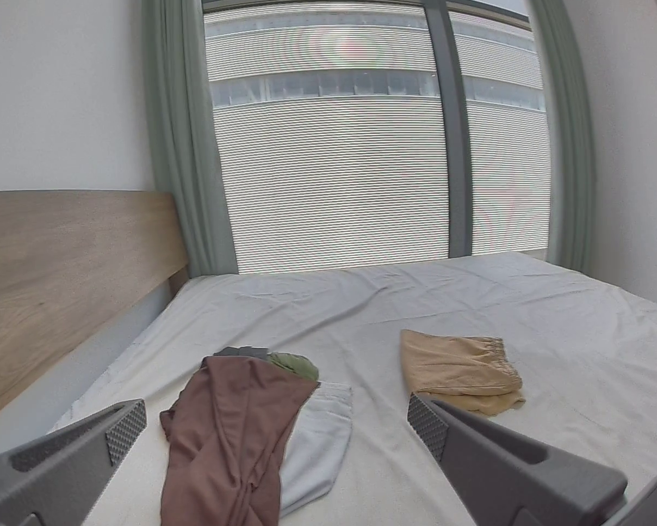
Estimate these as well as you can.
lens-to-surface at (360, 501) distance (m)	0.33
camera depth of the surface at (353, 367) (m)	0.65
the surface at (432, 422) camera distance (m)	0.08
depth of the surface at (315, 22) (m)	1.35
the surface at (235, 108) / the surface at (353, 367) distance (m)	1.43
